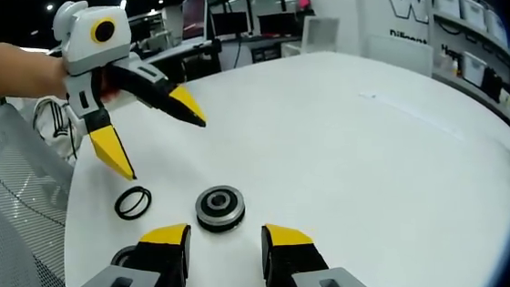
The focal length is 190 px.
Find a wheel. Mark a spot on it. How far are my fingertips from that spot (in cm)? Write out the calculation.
Where the fingertips would meet: at (232, 218), depth ~ 12.5 cm
Wheel: at (221, 208), depth ~ 14.7 cm
Ahead = object depth - fingertip depth = 14.7 - 12.5 = 2.2 cm
Right of the fingertips ~ -0.8 cm
Down from the fingertips ~ 0.1 cm
Distance = sqrt(ahead**2 + right**2 + down**2) = sqrt(2.2**2 + (-0.8)**2 + 0.1**2) = 2.3 cm
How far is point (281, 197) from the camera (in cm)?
17.1
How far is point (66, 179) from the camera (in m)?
0.241
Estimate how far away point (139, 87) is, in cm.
19.6
